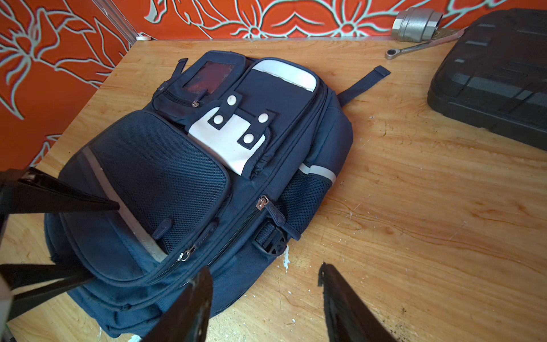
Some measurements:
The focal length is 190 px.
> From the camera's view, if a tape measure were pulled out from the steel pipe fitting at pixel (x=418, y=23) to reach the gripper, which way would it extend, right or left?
left
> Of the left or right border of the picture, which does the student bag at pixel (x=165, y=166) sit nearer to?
left
